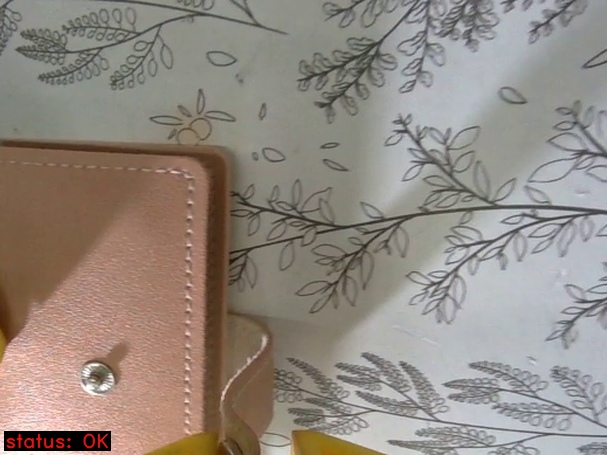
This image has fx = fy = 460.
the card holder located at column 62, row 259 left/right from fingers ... left 4 cm
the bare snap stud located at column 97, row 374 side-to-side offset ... left 4 cm
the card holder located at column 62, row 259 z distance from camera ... 10 cm
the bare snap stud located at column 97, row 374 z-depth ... 11 cm
